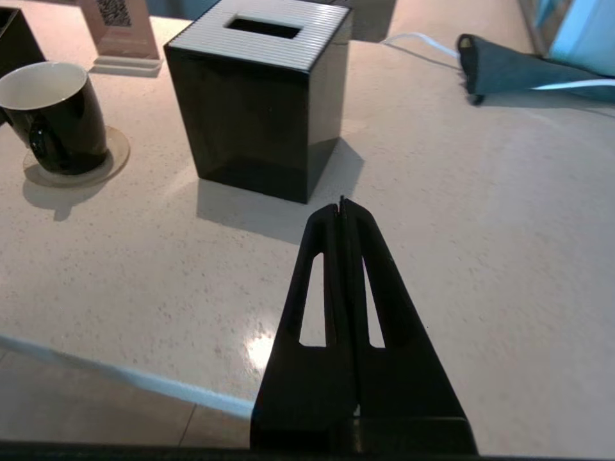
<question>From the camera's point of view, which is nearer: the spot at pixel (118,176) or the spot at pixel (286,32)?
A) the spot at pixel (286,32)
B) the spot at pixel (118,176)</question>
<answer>A</answer>
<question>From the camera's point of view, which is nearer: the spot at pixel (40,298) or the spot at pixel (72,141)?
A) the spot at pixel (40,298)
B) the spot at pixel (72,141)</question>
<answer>A</answer>
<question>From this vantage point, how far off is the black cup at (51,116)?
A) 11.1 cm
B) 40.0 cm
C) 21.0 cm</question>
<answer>B</answer>
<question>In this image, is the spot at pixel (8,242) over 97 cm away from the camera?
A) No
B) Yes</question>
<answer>A</answer>
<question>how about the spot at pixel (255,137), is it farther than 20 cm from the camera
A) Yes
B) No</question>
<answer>A</answer>
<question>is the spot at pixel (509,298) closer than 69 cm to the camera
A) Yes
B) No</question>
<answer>A</answer>
